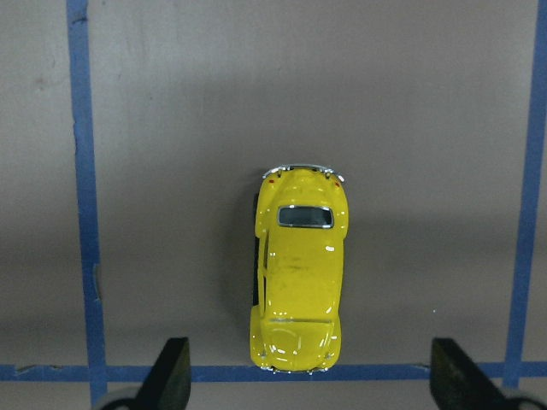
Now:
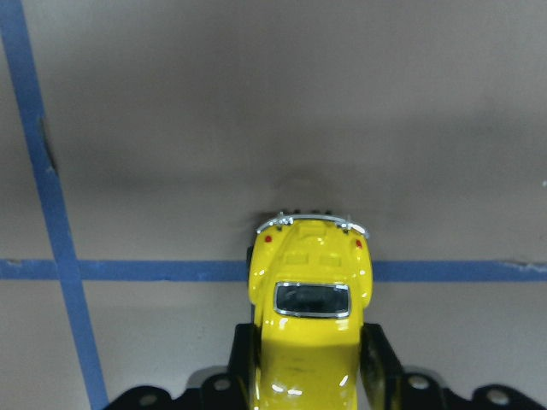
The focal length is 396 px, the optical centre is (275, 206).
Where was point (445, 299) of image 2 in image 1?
[376, 393]
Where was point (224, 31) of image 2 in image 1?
[225, 215]
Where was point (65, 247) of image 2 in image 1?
[98, 356]
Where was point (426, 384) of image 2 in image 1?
on the gripper
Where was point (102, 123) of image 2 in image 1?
[138, 269]
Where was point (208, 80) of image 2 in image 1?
[213, 243]
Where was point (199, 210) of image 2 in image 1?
[201, 328]
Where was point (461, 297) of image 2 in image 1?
[387, 392]
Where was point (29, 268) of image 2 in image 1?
[67, 372]
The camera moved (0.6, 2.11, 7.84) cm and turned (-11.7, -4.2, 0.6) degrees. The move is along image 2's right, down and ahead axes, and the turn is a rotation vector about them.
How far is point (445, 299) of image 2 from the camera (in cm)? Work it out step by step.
Same point in image 1: (376, 393)
Lens distortion: small
Corrected for the turn = (376, 393) rotated by (11.7, 4.2, -0.6) degrees = (401, 303)
Shift in x = 401 - 445 = -44 px
Pixels from centre = 401 - 275 = 126 px
Depth = (focal length × move right - pixels from centre × move ahead) / shift = (396 × 0.6 - 126 × 7.84) / (-44) = (237.6 - 987.84) / (-44) = -750.24 / (-44) = 17.1 cm
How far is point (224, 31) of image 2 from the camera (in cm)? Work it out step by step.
Same point in image 1: (225, 215)
Lens distortion: small
Corrected for the turn = (225, 215) rotated by (11.7, 4.2, -0.6) degrees = (253, 134)
Shift in y = 134 - 31 = 103 px
Pixels from centre = 134 - 206 = -72 px
Depth = (focal length × move down - pixels from centre × move ahead) / shift = (396 × 2.11 - (-72) × 7.84) / 103 = (835.56 - (-564.48)) / 103 = 1400.04 / 103 = 13.6 cm
